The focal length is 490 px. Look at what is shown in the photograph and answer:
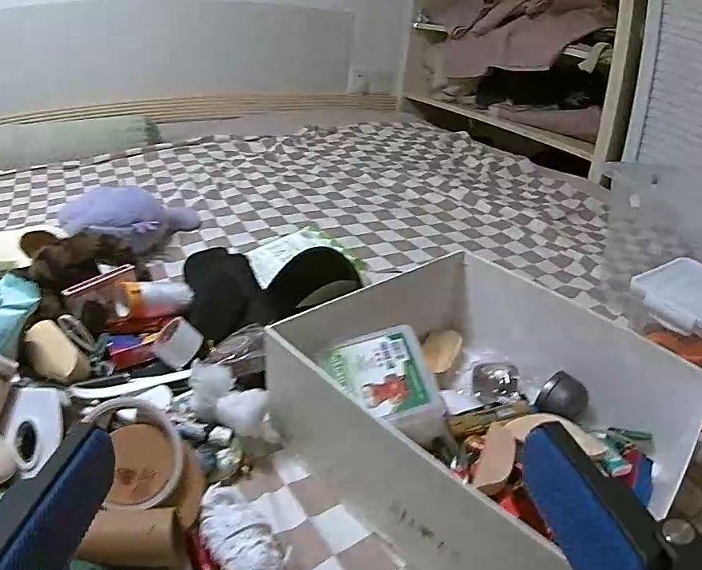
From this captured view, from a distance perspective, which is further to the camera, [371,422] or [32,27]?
[32,27]

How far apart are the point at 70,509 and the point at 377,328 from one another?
395 millimetres

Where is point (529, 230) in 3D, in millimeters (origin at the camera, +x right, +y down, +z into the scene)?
(348, -105, 908)

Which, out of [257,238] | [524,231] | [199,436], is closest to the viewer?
[199,436]

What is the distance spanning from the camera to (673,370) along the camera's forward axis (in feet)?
1.231

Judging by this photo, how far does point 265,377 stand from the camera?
423 millimetres

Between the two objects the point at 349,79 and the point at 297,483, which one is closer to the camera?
the point at 297,483

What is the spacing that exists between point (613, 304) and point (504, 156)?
74.4cm

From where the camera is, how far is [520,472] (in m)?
0.356

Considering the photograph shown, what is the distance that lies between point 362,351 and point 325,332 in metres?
0.036

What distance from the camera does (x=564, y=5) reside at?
1112mm

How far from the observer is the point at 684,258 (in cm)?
51.5

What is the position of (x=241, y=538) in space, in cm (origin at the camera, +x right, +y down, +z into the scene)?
(-6.9, 16.6, 28.6)

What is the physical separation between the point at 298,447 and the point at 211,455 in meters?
0.073

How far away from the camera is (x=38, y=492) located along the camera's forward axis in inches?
2.88

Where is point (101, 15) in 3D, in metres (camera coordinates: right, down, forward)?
(-0.636, -0.711, 1.024)

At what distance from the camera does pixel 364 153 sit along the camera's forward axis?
122.9cm

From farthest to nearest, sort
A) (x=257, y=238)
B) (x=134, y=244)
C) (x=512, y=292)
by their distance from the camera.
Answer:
(x=257, y=238), (x=134, y=244), (x=512, y=292)

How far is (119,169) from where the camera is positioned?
993mm

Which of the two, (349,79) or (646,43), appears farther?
(349,79)

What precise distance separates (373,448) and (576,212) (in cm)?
90.6

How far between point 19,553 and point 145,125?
4.246 feet

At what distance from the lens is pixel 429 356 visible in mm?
509
